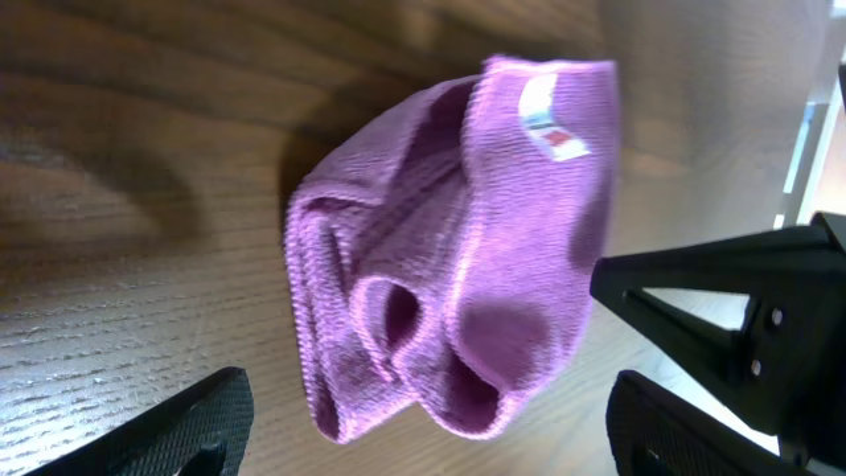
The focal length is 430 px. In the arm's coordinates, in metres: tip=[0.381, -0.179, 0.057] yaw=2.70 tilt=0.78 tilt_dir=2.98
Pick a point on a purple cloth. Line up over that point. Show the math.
Purple cloth: pixel (444, 230)
Spot straight below the gripper: (290, 305)
Offset right in the picture ≈ 0.033 m
Offset up in the picture ≈ 0.027 m
Picture right, in the arm's axes = (cos(yaw), sin(yaw)) = (cos(2.70), sin(2.70)) = (-0.904, 0.427)
Picture up, in the arm's axes = (-sin(yaw), cos(yaw)) = (-0.427, -0.904)
Move = offset right × picture right + offset up × picture up = 0.033 × (-0.904, 0.427) + 0.027 × (-0.427, -0.904) = (-0.041, -0.010) m
New position = tip + move = (0.381, -0.179) + (-0.041, -0.010) = (0.340, -0.189) m
Length of the move = √((-0.041)² + (-0.010)²) = 0.042 m
Lined up before moving (within 0.02 m)? 0.042 ≥ 0.02, so no
